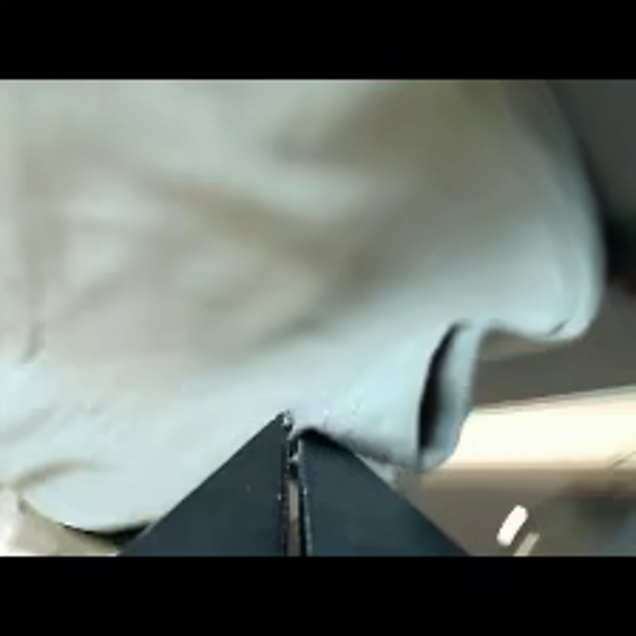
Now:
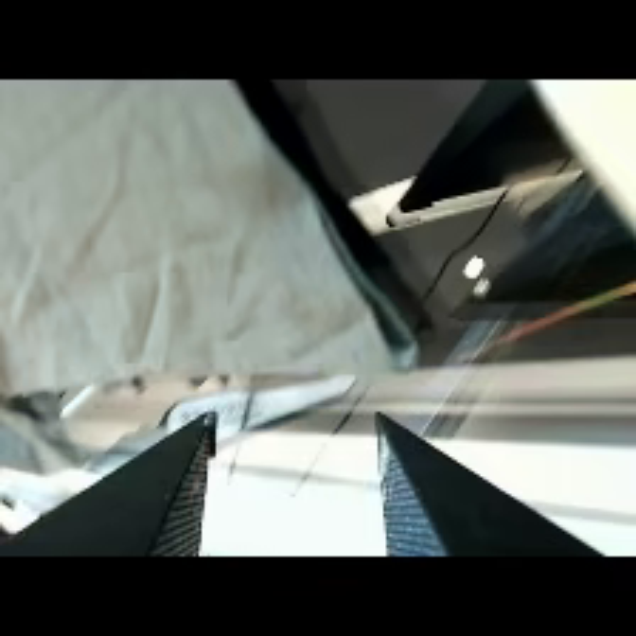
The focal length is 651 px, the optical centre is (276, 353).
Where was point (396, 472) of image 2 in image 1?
on the gripper
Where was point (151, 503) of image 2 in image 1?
on the gripper
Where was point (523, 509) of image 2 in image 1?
on the gripper
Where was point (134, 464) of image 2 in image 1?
on the gripper
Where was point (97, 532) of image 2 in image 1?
on the gripper
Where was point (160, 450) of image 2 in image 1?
on the gripper
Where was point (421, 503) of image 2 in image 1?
on the gripper
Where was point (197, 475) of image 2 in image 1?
on the gripper
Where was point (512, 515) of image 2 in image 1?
on the gripper
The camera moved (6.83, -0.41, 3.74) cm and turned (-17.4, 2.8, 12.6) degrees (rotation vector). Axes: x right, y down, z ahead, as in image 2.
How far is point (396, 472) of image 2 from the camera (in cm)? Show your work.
Same point in image 1: it moves with the camera, so can't triangulate
Depth by eye ~ 14.3 cm
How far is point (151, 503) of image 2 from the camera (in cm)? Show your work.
Same point in image 1: it moves with the camera, so can't triangulate
Depth by eye ~ 11.6 cm
